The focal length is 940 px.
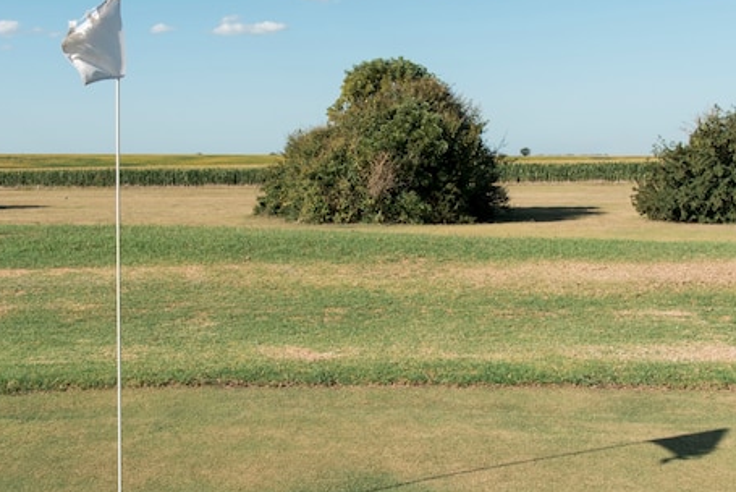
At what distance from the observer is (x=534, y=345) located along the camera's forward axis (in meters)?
14.1

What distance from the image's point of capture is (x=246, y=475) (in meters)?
7.33

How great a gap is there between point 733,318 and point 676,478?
9.83 metres

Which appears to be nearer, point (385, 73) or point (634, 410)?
point (634, 410)

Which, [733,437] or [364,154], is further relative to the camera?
[364,154]

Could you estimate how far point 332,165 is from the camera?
3935 cm

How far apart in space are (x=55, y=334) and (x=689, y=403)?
1012cm

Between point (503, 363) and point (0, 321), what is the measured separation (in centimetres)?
907

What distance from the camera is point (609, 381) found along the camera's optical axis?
1104cm

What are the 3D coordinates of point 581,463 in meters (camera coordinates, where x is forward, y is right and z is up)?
(7.51, 1.73, -1.77)

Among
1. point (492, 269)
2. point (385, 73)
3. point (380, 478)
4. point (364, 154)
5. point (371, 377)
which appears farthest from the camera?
point (385, 73)

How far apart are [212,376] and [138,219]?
31.0 m

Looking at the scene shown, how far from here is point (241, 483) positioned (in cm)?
714

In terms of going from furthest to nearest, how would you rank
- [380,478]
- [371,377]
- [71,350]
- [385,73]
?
[385,73] → [71,350] → [371,377] → [380,478]

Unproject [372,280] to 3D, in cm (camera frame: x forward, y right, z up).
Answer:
(1965, 11, -73)

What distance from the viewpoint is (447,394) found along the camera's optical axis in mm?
10427

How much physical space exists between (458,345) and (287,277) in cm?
650

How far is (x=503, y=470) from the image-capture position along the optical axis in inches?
292

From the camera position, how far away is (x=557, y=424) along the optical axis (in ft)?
29.0

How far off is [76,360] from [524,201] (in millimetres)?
45906

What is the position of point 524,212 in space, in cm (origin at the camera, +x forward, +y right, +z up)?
(4593, 773, 164)

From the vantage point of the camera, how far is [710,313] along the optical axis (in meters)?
16.5

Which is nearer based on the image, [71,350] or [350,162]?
[71,350]
